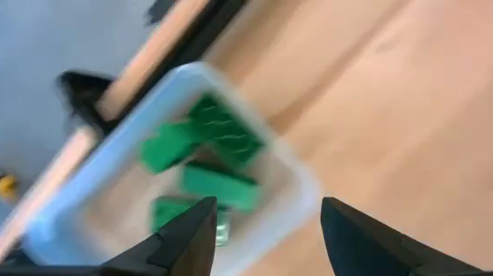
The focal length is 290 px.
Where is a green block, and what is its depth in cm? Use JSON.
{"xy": [207, 181], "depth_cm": 22.5}
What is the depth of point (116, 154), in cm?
22.1
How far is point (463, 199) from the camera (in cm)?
24.0
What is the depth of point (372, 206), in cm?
24.8
